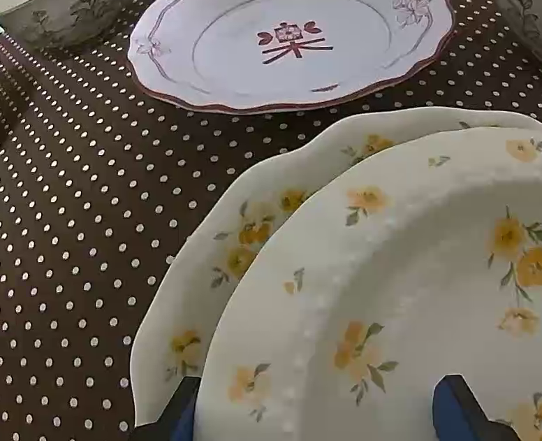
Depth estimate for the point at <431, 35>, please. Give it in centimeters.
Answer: 18.0
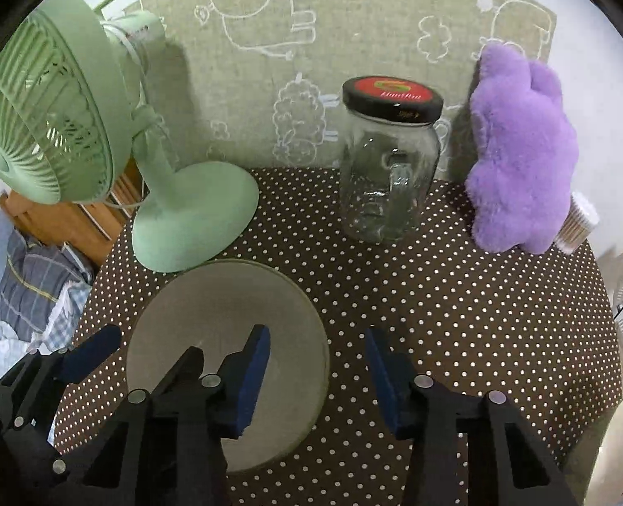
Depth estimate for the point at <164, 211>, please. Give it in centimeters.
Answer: 24.9
